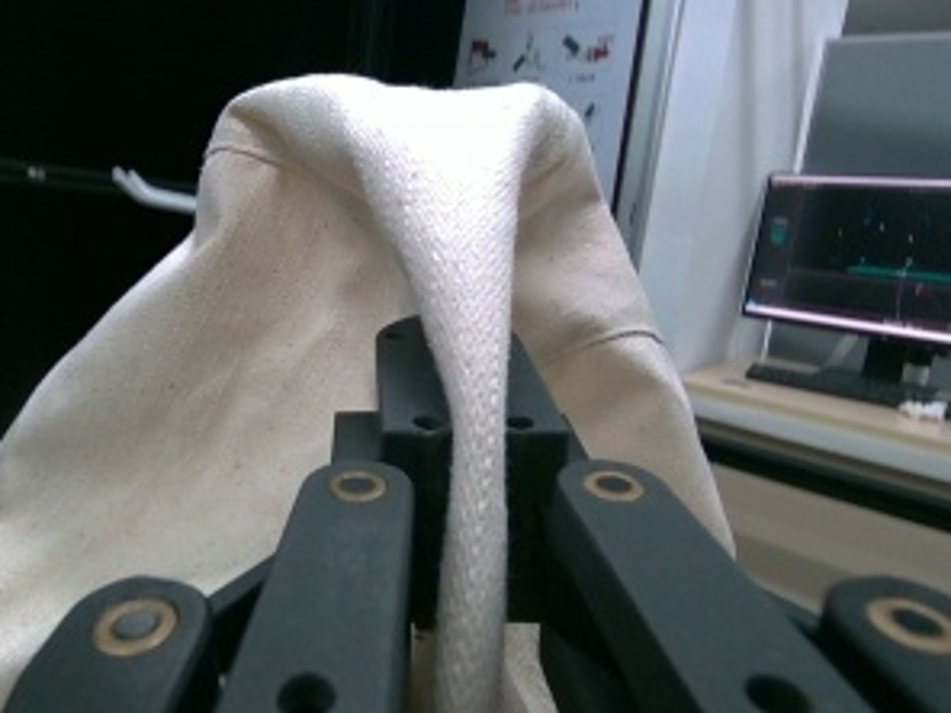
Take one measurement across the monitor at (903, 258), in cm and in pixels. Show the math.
Real size ≈ 45.1 cm
Endpoints: (901, 374), (906, 178)
Apparent size = √((906 - 901)² + (374 - 178)²) = 196 px
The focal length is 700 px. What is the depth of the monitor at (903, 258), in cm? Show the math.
Depth = focal length × real size / apparent size = 700 × 45.1 / 196 = 161.1 cm
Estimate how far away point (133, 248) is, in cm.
129.6
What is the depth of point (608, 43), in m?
1.49
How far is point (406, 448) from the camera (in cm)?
8.0
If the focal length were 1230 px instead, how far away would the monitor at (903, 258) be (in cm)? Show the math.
Depth = focal length × real size / apparent size = 1230 × 45.1 / 196 = 283.0 cm
